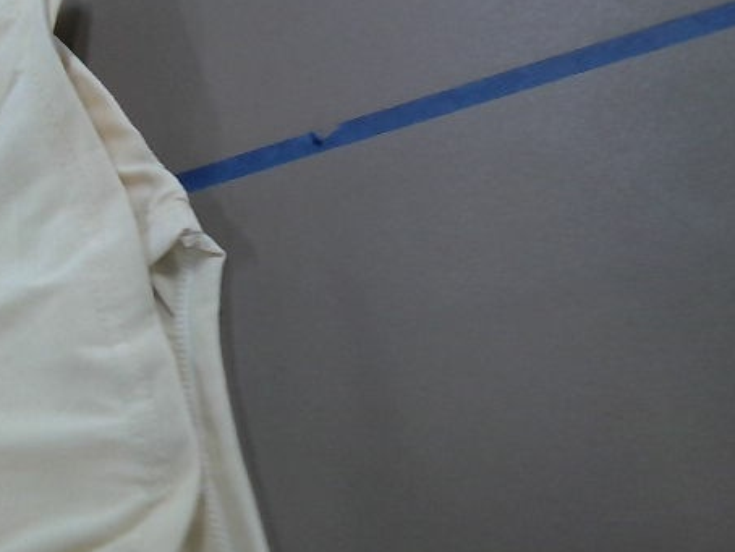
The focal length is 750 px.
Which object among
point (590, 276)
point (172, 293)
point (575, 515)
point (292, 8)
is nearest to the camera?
point (575, 515)

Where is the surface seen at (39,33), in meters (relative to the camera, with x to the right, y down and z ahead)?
(-0.135, -0.100, 0.310)

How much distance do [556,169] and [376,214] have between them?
66 mm

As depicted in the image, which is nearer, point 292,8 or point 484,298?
point 484,298

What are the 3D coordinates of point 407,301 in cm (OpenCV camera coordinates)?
(1.4, 0.9, 25.9)

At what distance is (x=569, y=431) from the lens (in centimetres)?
23.2

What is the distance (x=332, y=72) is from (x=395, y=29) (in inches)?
1.19

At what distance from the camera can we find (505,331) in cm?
24.7

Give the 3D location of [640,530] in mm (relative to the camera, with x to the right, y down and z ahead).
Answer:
(80, 75, 218)

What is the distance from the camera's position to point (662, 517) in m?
0.22

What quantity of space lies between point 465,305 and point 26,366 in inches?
6.25

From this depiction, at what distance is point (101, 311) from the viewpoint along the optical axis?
272mm

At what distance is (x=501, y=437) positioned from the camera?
0.24m

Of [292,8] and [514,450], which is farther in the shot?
[292,8]

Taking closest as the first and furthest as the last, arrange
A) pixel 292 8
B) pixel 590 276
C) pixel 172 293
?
1. pixel 590 276
2. pixel 172 293
3. pixel 292 8

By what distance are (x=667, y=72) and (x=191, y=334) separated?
0.19 m

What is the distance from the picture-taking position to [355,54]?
0.30 metres

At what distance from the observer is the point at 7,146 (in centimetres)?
29.8

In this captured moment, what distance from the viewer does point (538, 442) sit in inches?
9.17

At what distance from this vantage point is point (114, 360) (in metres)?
0.27

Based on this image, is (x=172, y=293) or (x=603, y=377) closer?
(x=603, y=377)

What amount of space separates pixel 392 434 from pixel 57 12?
8.96 inches

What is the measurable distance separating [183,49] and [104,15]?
0.160 ft
